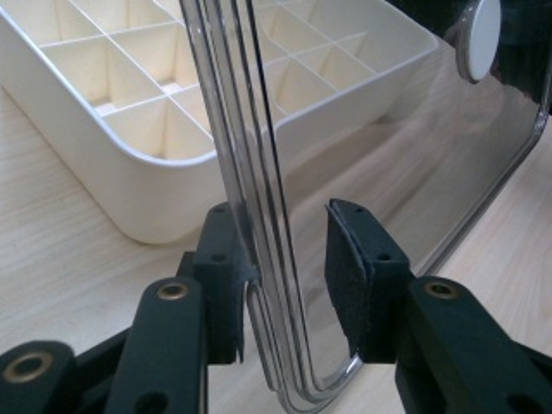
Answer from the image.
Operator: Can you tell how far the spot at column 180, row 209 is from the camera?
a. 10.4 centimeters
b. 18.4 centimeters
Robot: b
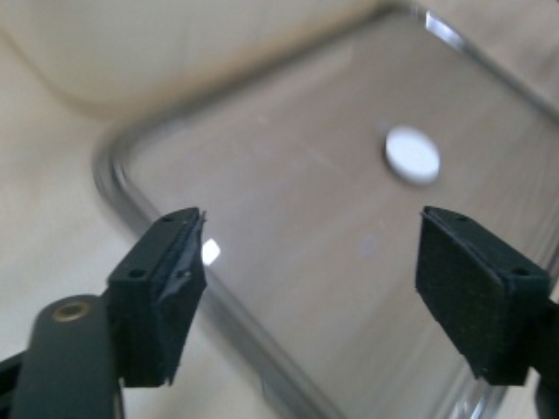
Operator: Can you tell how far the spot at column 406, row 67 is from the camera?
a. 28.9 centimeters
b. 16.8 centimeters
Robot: a
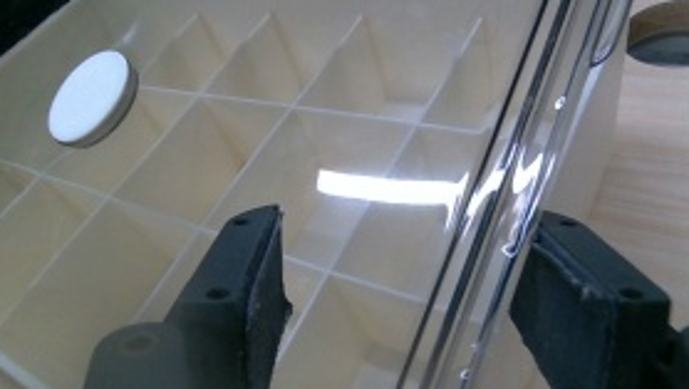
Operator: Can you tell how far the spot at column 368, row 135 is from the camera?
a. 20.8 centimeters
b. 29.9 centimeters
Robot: a
